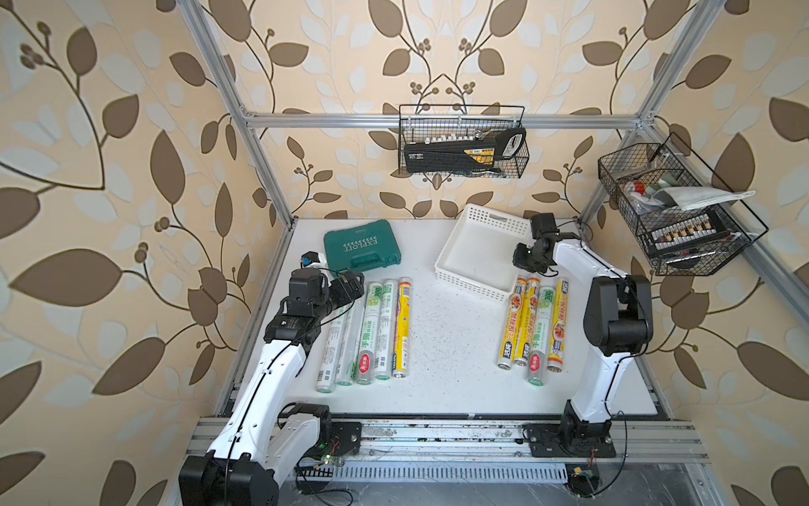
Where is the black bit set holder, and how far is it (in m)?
(710, 225), 0.661 m
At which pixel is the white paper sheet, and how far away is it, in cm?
(686, 197), 64.8 cm
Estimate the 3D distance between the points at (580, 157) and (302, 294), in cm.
97.7
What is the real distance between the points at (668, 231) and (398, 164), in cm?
67.3
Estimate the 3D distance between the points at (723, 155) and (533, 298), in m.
0.557
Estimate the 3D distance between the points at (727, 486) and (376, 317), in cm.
90.7
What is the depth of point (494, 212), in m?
1.161
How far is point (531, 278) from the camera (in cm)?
101.7
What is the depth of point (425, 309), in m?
0.986
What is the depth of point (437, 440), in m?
0.766
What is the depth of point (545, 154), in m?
1.041
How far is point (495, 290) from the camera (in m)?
0.948
